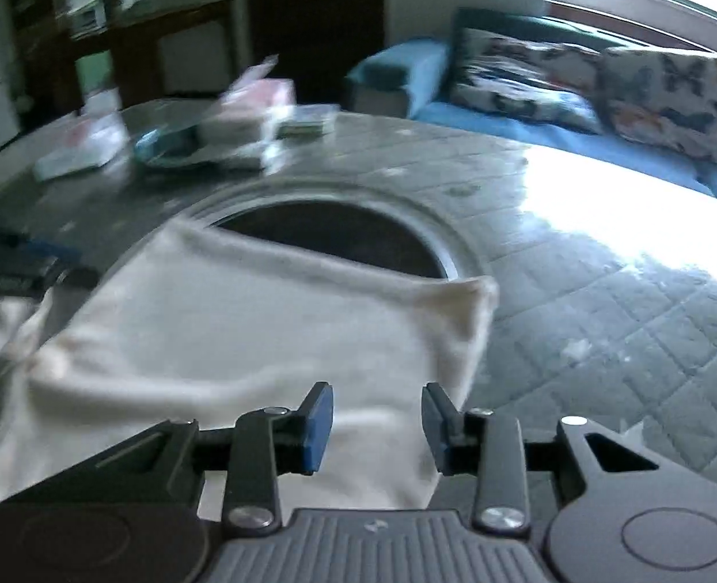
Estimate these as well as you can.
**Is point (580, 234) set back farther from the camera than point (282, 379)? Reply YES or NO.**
YES

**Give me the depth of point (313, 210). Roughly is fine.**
Roughly 39 cm.

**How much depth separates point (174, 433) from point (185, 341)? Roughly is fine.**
That's about 19 cm.

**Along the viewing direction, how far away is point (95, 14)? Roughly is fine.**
I'd estimate 296 cm.

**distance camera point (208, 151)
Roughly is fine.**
It's roughly 46 cm from the lens.

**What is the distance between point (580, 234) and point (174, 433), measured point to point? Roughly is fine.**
Straight line: 37 cm.

